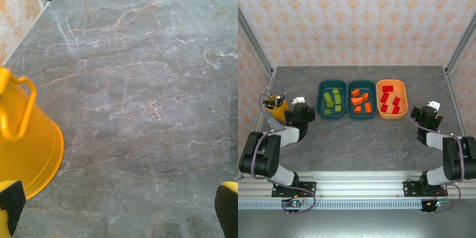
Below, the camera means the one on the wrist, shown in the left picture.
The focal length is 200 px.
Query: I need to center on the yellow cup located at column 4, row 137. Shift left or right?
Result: Left, judging by the image.
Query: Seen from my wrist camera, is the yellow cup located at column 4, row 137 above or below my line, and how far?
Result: Looks like 9 millimetres up.
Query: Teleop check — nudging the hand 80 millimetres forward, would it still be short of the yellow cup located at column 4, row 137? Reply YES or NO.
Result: NO.
